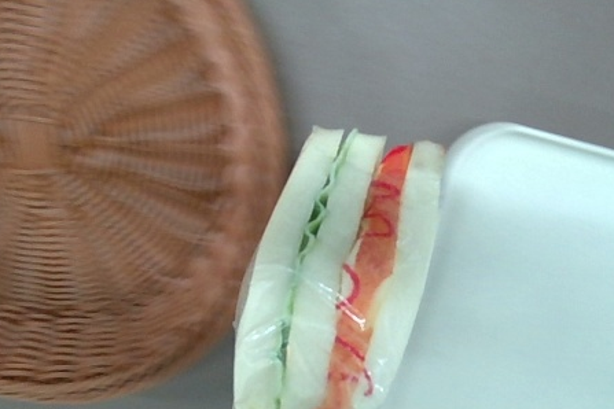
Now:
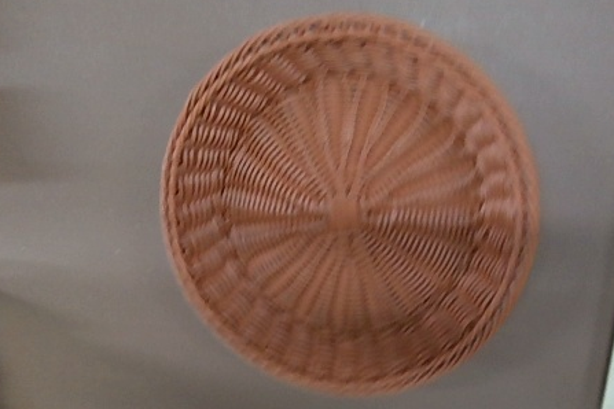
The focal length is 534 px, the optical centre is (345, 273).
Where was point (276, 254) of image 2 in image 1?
out of view
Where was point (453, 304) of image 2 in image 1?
[182, 294]
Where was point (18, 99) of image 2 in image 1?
out of view
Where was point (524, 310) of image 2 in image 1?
hidden
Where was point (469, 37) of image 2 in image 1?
out of view
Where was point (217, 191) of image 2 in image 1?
out of view
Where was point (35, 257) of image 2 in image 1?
out of view
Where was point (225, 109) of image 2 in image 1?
out of view
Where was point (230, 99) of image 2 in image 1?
out of view
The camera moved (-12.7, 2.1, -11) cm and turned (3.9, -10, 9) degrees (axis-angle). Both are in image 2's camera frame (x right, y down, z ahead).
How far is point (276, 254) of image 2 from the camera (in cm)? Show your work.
In image 1: out of view, so can't triangulate
Depth by eye ≈ 46.8 cm
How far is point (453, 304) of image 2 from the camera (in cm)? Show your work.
In image 1: (182, 294)
Lens distortion: small
Corrected for the turn = (182, 294) rotated by (-3.9, 10, -9) degrees = (287, 346)
Parallax in x = 287 - 453 = -166 px
Pixels from centre = 287 - 345 = -58 px
Depth = (focal length · move right - pixels from centre · move ahead) / parallax = (534 · (-12.7) - (-58) · (-11)) / (-166) = (-6781.8 - 638) / (-166) = -7419.8 / (-166) = 44.7 cm
